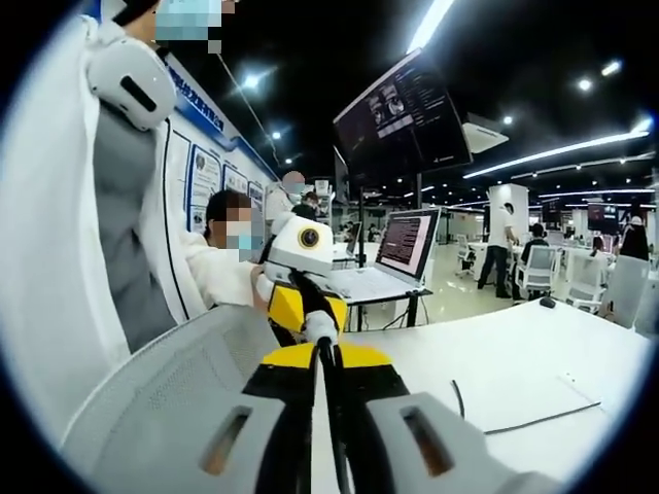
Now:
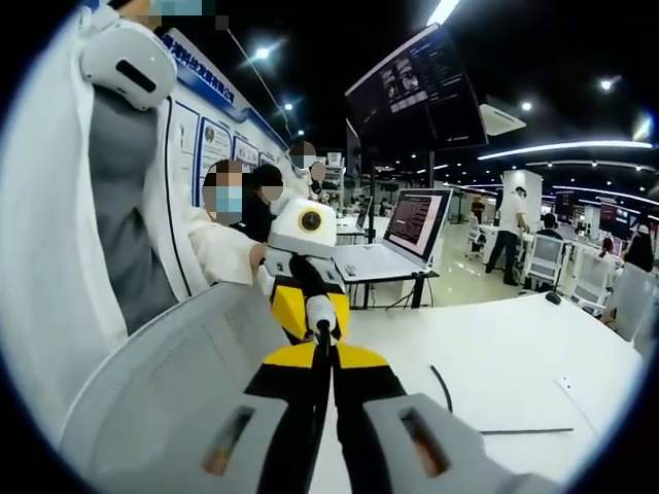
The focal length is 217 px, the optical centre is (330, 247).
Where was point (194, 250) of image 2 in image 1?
[192, 274]
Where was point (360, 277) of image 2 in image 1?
[355, 299]
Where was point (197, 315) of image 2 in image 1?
[197, 337]
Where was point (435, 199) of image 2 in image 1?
[424, 219]
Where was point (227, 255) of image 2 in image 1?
[226, 277]
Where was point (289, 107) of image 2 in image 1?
[277, 136]
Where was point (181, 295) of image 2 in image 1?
[180, 320]
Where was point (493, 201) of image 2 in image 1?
[481, 218]
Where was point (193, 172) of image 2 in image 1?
[184, 199]
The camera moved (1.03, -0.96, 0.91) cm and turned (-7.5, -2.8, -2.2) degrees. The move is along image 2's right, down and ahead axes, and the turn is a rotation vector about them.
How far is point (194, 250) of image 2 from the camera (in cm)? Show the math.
Match in image 1: (192, 274)
Lens distortion: too large to triangulate
Depth ≈ 29.1 cm
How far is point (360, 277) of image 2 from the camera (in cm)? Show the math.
Match in image 1: (355, 299)
Lens distortion: small
Corrected for the turn = (355, 299) rotated by (7.5, 2.8, 2.2) degrees = (364, 271)
Parallax in y = 271 - 277 = -6 px, too small to triangulate
Depth ≈ 56.3 cm
